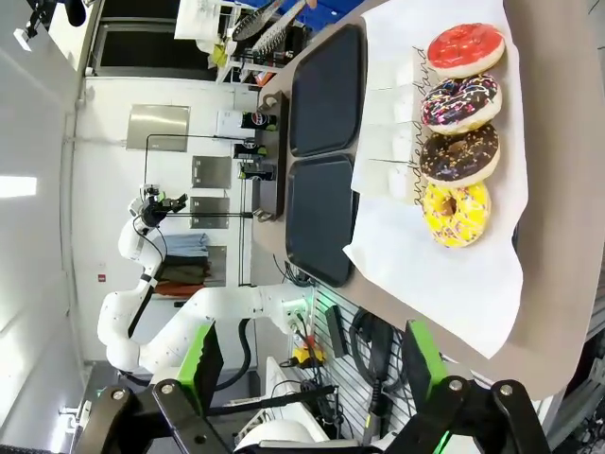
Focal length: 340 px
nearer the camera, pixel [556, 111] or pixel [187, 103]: pixel [556, 111]
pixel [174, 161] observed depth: 4.28 metres
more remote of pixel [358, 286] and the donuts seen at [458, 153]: pixel [358, 286]
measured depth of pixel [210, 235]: 4.54 metres
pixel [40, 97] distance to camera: 2.63 metres
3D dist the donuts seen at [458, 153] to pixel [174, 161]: 4.47 metres
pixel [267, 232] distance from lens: 1.14 metres
